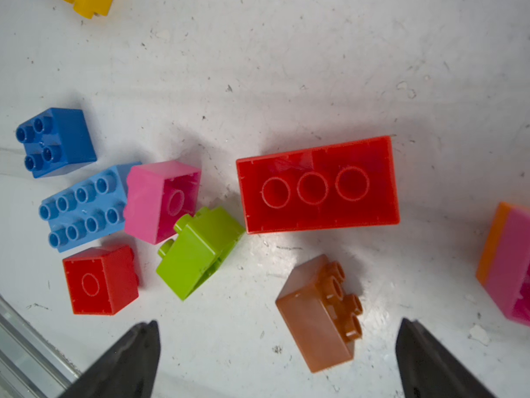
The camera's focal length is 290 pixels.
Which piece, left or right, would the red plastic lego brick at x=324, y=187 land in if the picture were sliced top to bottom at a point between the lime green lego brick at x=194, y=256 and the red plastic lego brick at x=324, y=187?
right
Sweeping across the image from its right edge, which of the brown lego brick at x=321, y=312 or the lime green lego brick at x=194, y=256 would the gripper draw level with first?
the brown lego brick
